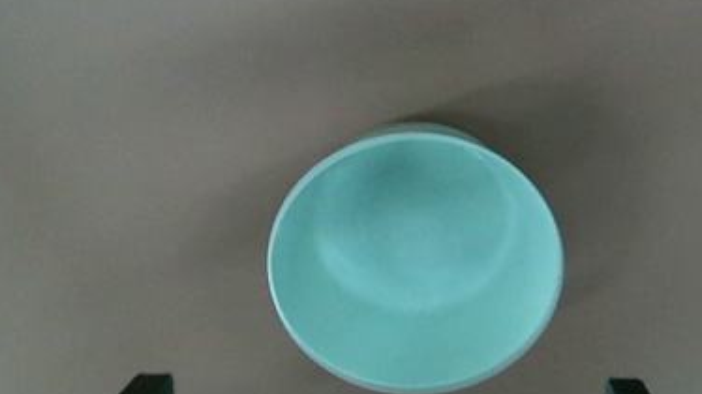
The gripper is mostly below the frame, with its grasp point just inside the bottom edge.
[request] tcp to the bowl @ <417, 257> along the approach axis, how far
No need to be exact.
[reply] 17 centimetres
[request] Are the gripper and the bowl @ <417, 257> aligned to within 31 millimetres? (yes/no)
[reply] yes
